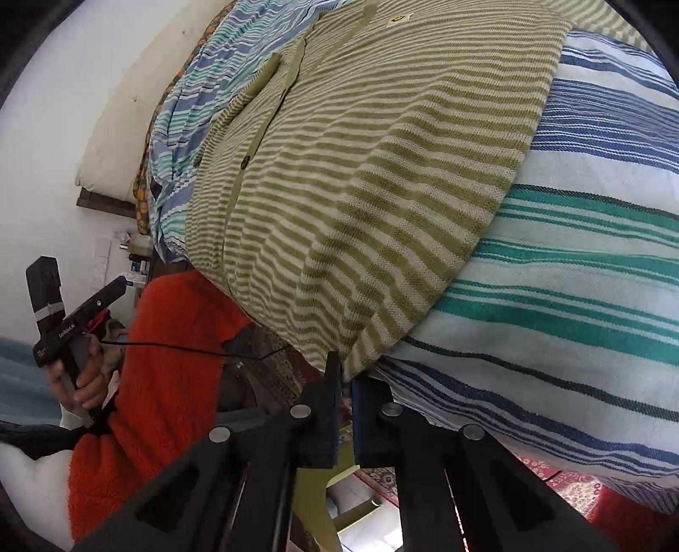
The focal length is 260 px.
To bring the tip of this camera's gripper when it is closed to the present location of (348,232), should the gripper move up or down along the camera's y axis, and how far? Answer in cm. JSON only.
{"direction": "up", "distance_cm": 6.2}

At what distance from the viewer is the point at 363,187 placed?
0.103 meters

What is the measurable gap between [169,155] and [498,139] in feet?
2.950

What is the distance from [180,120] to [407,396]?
0.969 metres

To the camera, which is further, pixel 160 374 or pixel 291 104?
pixel 160 374

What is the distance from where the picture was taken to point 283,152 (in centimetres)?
17.3

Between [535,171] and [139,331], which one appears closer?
[535,171]

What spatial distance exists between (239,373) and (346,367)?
3.618ft

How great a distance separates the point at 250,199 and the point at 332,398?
167 millimetres

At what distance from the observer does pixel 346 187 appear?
4.32 inches

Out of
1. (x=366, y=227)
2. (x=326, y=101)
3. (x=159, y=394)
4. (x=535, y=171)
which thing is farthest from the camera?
(x=159, y=394)

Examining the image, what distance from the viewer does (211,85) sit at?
22.50 inches

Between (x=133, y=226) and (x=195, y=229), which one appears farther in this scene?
(x=133, y=226)

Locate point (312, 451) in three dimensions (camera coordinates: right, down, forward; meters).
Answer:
(-0.008, 0.046, 0.065)

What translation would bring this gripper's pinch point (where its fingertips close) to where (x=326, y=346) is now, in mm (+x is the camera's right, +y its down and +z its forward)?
(-8, -8, 4)

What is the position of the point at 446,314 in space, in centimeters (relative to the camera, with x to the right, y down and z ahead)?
(3.4, 0.7, 8.0)

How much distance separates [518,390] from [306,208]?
0.130 metres

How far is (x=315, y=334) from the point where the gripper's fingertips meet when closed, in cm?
2.2

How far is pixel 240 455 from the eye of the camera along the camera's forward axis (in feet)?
0.200

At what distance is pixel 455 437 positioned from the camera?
6.5cm

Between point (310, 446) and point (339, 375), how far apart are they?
0.131ft

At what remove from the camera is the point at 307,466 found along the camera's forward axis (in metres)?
0.064

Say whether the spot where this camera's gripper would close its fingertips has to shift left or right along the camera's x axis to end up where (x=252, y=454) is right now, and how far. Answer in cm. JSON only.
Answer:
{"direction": "left", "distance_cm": 2.6}

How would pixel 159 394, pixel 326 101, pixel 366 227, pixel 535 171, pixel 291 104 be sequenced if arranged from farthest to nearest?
pixel 159 394
pixel 291 104
pixel 326 101
pixel 366 227
pixel 535 171

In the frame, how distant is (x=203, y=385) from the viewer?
33.6cm

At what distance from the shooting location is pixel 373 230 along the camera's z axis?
0.338 feet

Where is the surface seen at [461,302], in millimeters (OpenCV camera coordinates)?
(38, 3, 76)
